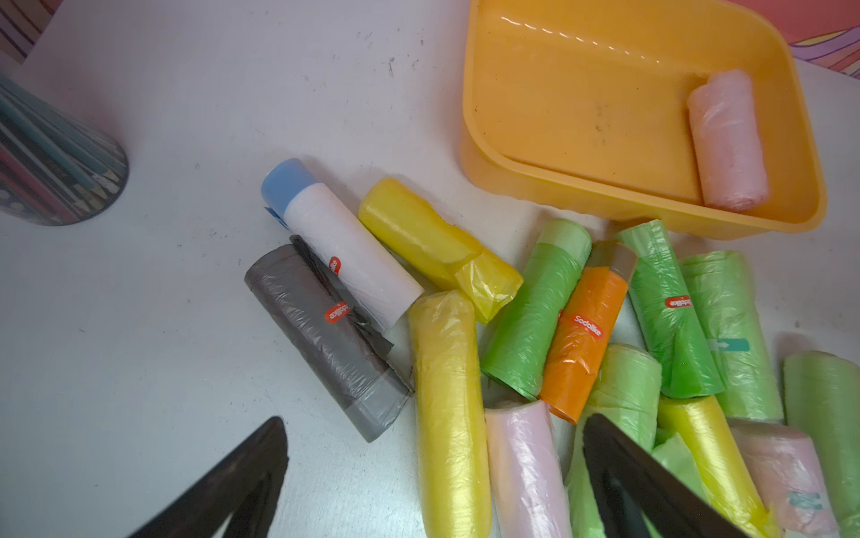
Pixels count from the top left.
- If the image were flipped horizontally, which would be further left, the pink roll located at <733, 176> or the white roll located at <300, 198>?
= the pink roll
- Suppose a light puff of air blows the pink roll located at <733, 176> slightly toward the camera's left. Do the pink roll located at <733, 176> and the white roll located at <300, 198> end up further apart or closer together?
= closer together
